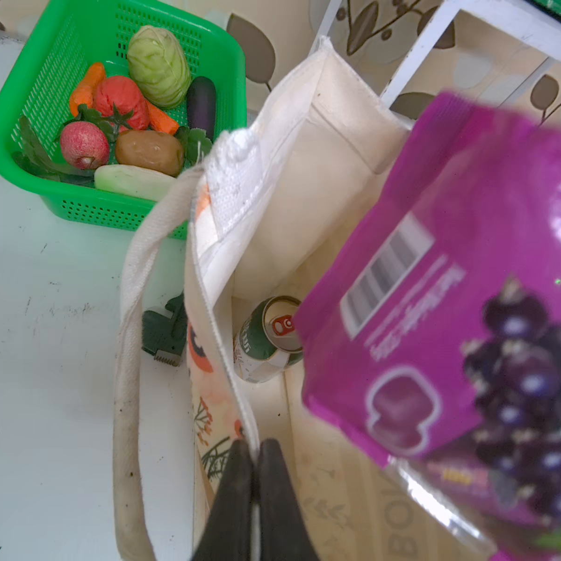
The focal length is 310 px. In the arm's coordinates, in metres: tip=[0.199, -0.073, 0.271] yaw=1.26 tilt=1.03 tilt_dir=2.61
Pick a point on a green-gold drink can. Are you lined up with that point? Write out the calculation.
Green-gold drink can: pixel (270, 340)
Going straight down, the gripper lands at: (160, 473)
Error right in the picture: about 0.071 m
Error up in the picture: about 0.096 m
Picture right, in the arm's axes = (cos(yaw), sin(yaw)) = (cos(1.26), sin(1.26)) = (0.306, 0.952)
Picture up, in the arm's axes = (-sin(yaw), cos(yaw)) = (-0.952, 0.306)
Move = error right * picture right + error up * picture up = 0.071 * (0.306, 0.952) + 0.096 * (-0.952, 0.306) = (-0.070, 0.097) m
Goal = tip + move = (0.199, -0.073) + (-0.070, 0.097) = (0.129, 0.024) m
Length of the move = sqrt((-0.070)^2 + 0.097^2) = 0.120 m
Lined up (within 0.02 m)? 0.120 >= 0.02, so no
